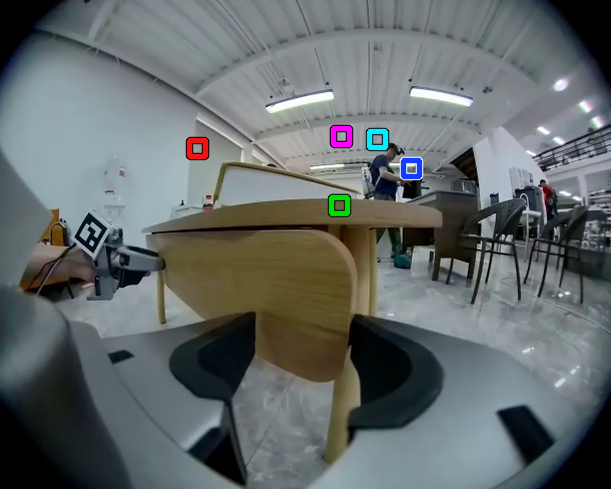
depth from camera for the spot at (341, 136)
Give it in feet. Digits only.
11.8
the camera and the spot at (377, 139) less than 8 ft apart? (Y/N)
N.
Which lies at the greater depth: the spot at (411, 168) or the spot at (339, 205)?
spot at (411, 168)
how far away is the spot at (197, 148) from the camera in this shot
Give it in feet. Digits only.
7.0
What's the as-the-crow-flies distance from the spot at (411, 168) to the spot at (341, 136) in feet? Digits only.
10.3
